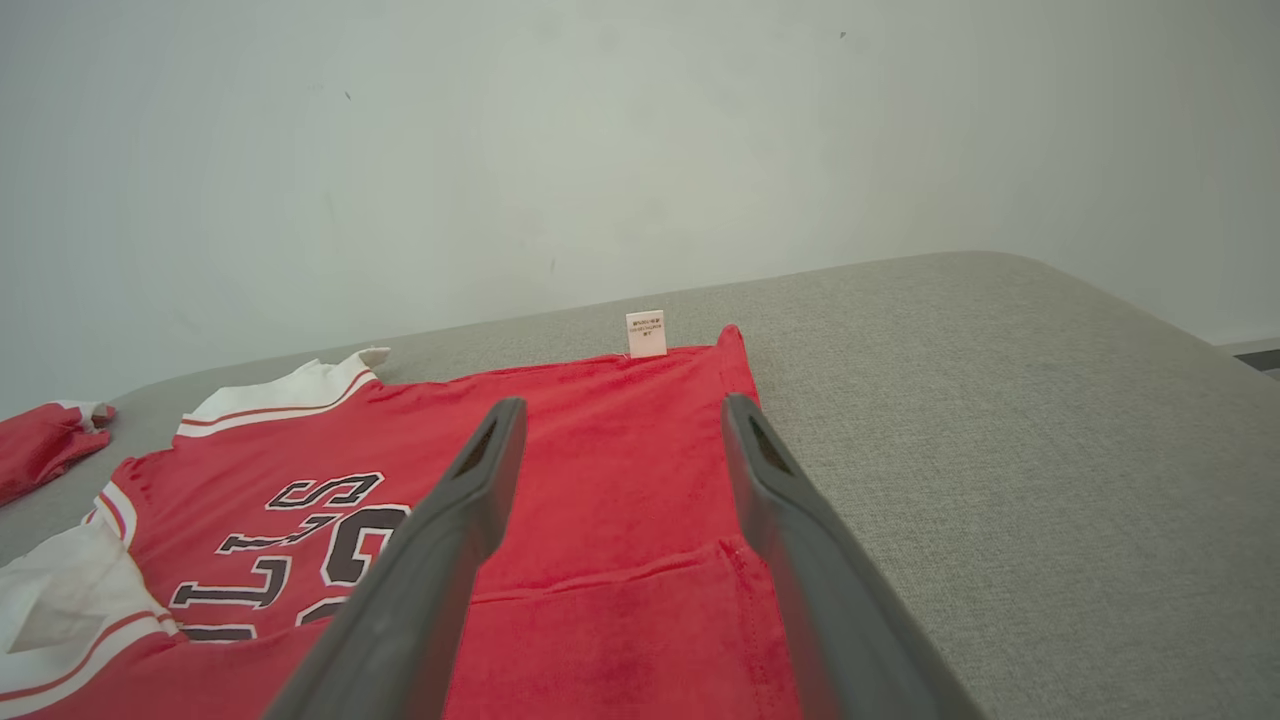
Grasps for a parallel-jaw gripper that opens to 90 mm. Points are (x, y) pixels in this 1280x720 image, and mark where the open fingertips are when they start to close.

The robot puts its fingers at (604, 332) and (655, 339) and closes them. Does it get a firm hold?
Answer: No

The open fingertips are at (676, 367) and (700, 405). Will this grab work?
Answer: No

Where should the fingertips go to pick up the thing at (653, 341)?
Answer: [[624, 336], [659, 370]]

